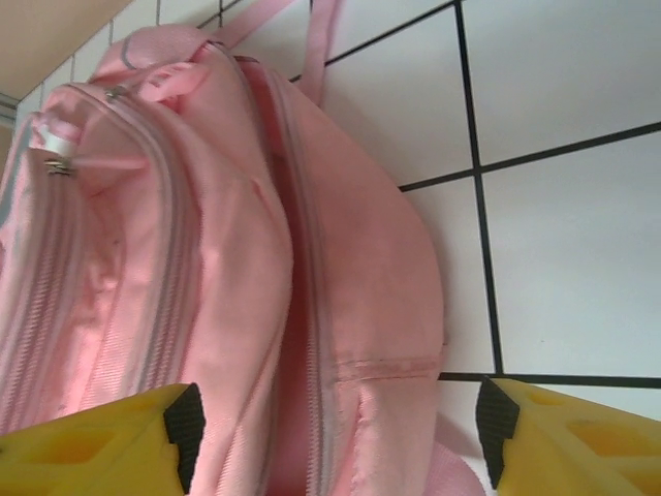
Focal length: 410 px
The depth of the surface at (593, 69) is 17.8 cm.
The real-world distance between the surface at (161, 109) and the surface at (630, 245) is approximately 22.0 cm.
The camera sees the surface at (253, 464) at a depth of 13.9 cm.
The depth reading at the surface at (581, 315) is 16.9 cm.
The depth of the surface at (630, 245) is 16.2 cm.
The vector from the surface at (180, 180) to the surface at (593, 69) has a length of 18.4 cm.
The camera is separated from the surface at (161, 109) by 20.3 cm.
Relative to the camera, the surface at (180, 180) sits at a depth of 16.5 cm.
